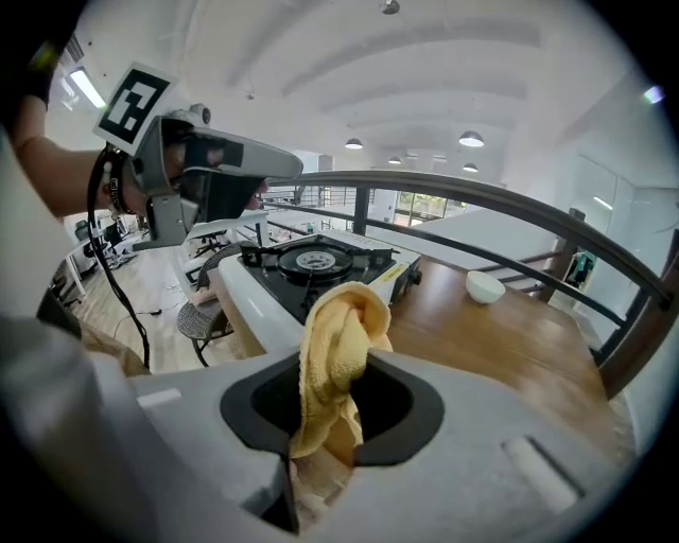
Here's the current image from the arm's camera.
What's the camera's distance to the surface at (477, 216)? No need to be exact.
142 centimetres.
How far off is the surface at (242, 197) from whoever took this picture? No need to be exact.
15 centimetres.
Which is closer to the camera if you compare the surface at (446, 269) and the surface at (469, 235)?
The surface at (446, 269).
